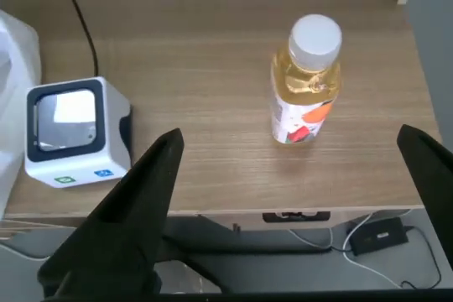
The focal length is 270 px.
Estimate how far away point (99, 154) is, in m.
0.298
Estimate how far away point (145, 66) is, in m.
0.409
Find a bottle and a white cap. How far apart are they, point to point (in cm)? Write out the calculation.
Bottle: pixel (304, 70), depth ~ 22.6 cm
White cap: pixel (315, 33), depth ~ 20.6 cm
Offset across the image ~ 2.3 cm
Depth offset = 22.6 - 20.6 = 2.0 cm
Distance = sqrt(offset across the image**2 + depth offset**2) = sqrt(2.3**2 + 2.0**2) = 3.0 cm
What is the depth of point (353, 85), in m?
0.412
